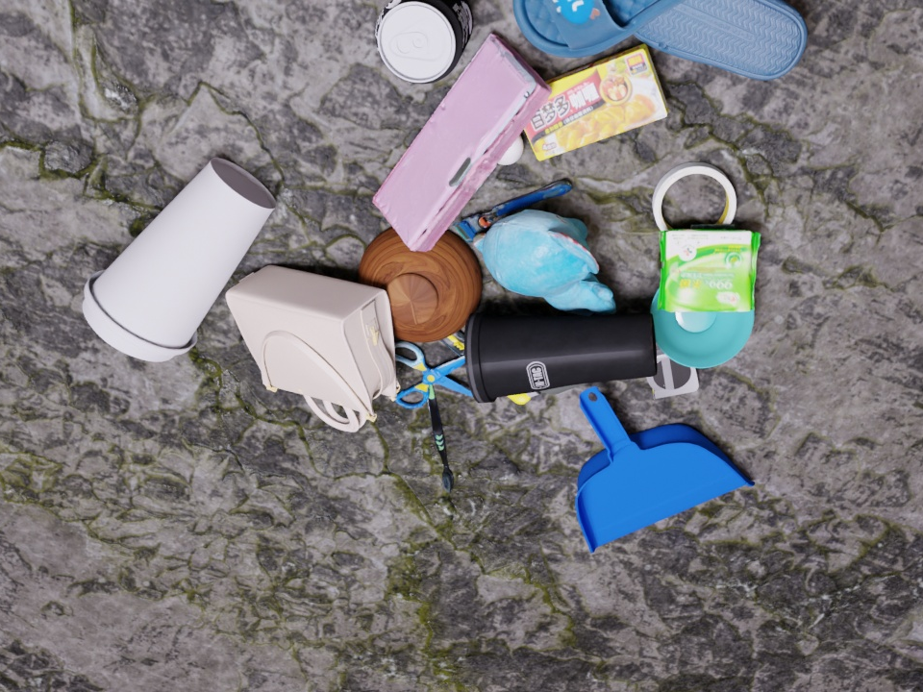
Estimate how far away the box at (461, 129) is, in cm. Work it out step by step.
Edge pixels: (522, 59), (392, 228)
Real size parallel to the image plane ≈ 22.8 cm
Size in the image = √((522 − 392)² + (228 − 59)²) = 213 px
Focal length ≈ 880 px
Depth = focal length × real size ÷ size in the image = 880 × 22.8 ÷ 213 = 94.2 cm
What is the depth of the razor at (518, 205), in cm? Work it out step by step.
Edge pixels: (459, 234), (567, 178)
Real size parallel to the image plane ≈ 13.9 cm
Size in the image = √((567 − 459)² + (234 − 178)²) = 122 px
Depth = focal length × real size ÷ size in the image = 880 × 13.9 ÷ 122 = 100.3 cm
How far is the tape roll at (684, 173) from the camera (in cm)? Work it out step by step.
Edge pixels: (651, 198), (736, 198)
Real size parallel to the image plane ≈ 9.7 cm
Size in the image = 736 − 651 = 85 px
Depth = focal length × real size ÷ size in the image = 880 × 9.7 ÷ 85 = 100.4 cm
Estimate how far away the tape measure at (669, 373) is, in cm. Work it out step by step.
Edge pixels: (646, 379), (698, 379)
Real size parallel to the image plane ≈ 6.6 cm
Size in the image = 698 − 646 = 52 px
Depth = focal length × real size ÷ size in the image = 880 × 6.6 ÷ 52 = 111.7 cm
